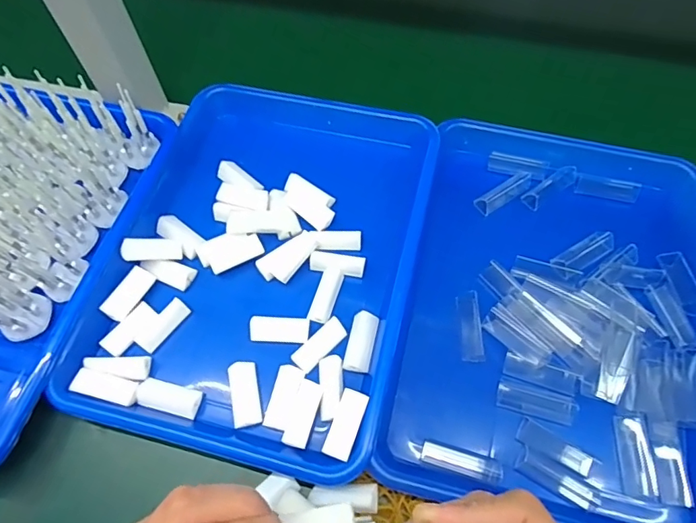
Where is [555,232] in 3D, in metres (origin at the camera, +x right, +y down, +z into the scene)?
(0.186, -0.026, 0.434)

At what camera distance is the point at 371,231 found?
0.454 m

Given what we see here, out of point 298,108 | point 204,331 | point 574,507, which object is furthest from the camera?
point 298,108

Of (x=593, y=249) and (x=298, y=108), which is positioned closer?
(x=593, y=249)

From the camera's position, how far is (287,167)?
1.597ft

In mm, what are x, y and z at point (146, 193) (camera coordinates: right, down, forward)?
(-179, -60, 431)

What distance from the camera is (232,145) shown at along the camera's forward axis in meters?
0.484

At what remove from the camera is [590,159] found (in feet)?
1.493

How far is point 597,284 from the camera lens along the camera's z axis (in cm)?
39.9

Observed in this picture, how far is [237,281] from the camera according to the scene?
1.349ft

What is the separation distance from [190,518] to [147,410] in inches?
7.75

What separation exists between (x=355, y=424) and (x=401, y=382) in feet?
0.193

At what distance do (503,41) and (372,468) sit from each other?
61.7 centimetres

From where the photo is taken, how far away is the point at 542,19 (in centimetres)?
218.7

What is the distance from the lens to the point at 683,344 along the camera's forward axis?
372 mm

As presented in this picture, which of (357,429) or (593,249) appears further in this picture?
(593,249)

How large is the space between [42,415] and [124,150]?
0.774ft

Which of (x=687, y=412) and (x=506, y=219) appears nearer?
(x=687, y=412)

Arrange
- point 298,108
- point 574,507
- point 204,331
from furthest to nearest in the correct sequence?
point 298,108, point 204,331, point 574,507

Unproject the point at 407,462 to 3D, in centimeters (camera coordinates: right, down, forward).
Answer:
(4.2, 14.2, 34.2)

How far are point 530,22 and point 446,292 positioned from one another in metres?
2.234

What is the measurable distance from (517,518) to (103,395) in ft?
0.982

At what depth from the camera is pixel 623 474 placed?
338 mm
